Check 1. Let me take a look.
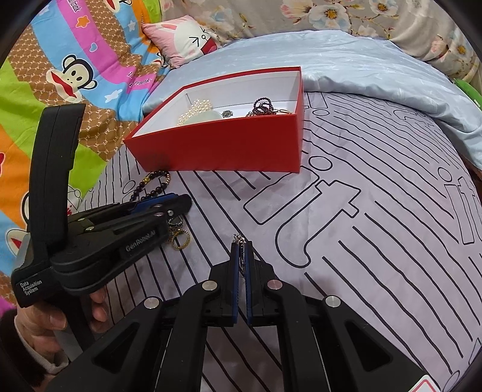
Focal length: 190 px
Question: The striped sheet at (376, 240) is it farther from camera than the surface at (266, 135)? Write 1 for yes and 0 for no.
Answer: 0

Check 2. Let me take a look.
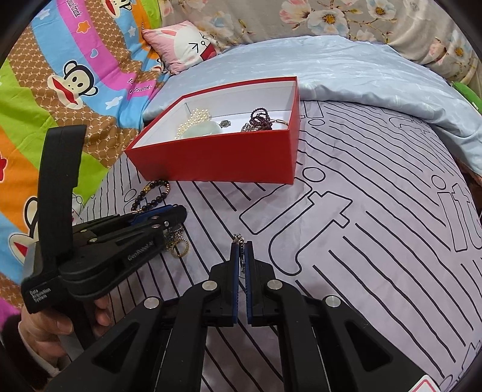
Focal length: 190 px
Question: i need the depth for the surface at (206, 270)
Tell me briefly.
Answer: 6.3in, roughly.

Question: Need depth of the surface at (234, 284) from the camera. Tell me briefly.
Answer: Roughly 3.2in.

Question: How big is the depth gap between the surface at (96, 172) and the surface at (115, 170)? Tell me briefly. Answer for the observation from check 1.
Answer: 2.5in behind.

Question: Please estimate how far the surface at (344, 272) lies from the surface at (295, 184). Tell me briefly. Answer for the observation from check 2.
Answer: About 4.0in.

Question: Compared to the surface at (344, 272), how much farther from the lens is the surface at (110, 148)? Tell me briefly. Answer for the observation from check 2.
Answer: Estimated 12.0in.

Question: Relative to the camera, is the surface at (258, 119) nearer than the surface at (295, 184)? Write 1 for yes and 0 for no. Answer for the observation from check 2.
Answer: 0

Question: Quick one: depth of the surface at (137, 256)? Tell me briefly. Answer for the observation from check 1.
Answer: About 3.6in.

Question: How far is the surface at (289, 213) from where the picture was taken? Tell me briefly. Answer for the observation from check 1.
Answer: It's roughly 6.3in from the lens.

